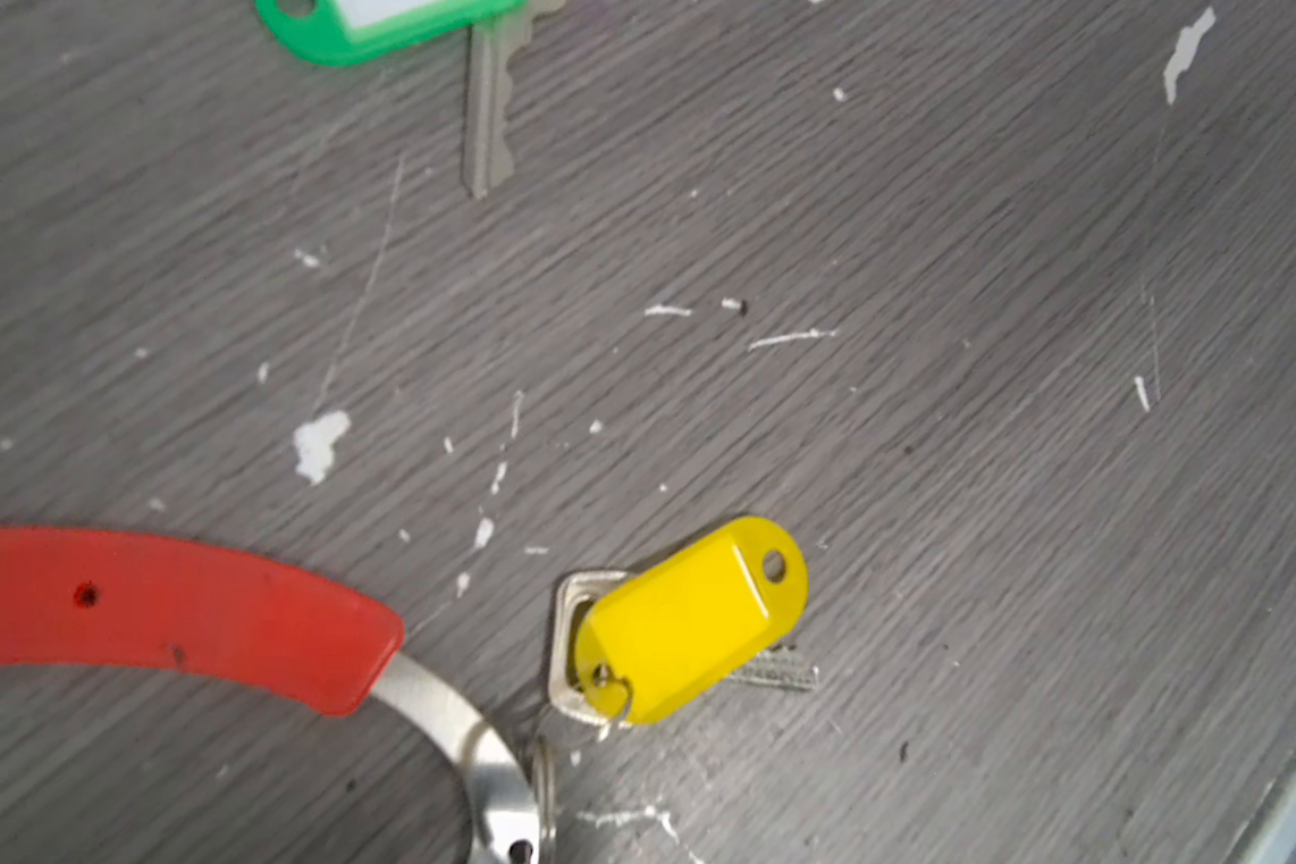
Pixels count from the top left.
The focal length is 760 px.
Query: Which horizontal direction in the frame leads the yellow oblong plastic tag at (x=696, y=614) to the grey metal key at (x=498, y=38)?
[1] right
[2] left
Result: [2] left
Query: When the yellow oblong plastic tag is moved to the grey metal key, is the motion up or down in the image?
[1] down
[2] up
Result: [2] up
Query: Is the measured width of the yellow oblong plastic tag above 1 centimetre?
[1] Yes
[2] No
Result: [1] Yes
